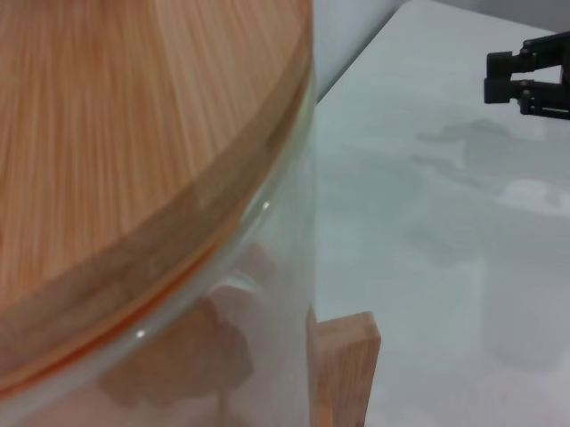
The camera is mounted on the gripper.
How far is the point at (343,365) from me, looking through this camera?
24.7 cm
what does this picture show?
a close-up of a clear container with a round wooden lid on a white surface, with a bit of wood beside it and black gripper tips at the right edge.
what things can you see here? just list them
wooden lid, clear container, wooden block, black gripper tips, white surface
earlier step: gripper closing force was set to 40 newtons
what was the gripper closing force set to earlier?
40 newtons
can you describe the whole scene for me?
a clear container topped with a round wooden lid fills the left side, very close to the camera. a pale piece of wood pokes out next to it near the bottom, and black gripper tips come in from the upper right. the surface below is white and a little shiny, with soft shadows and reflections.
